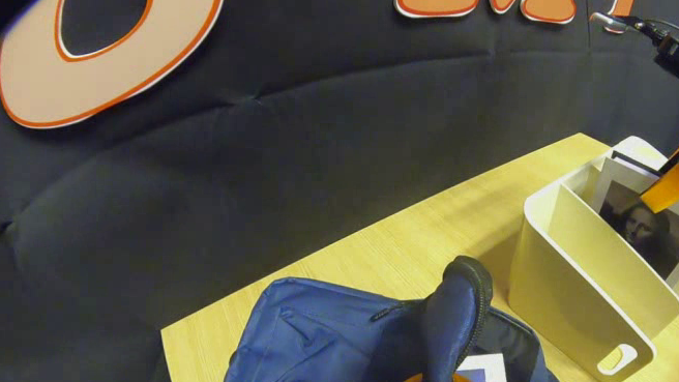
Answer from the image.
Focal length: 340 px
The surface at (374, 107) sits 414 millimetres from the camera.
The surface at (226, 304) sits 495 millimetres from the camera.
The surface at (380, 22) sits 328 millimetres from the camera.
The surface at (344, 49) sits 339 millimetres from the camera.
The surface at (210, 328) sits 465 millimetres from the camera.
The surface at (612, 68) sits 596 millimetres from the camera.
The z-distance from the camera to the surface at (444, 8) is 334 millimetres.
